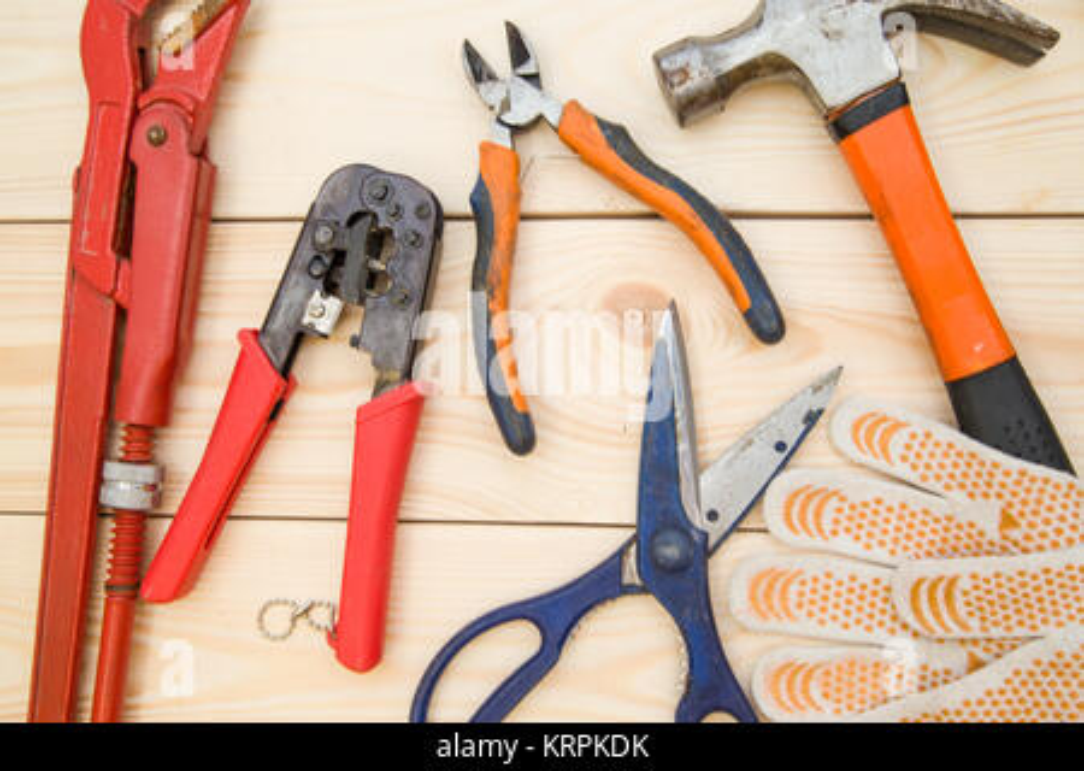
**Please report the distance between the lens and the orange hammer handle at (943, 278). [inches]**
18.6 inches from the camera.

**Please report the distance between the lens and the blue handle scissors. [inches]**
18.8 inches from the camera.

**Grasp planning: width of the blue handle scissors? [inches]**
Roughly 3.4 inches.

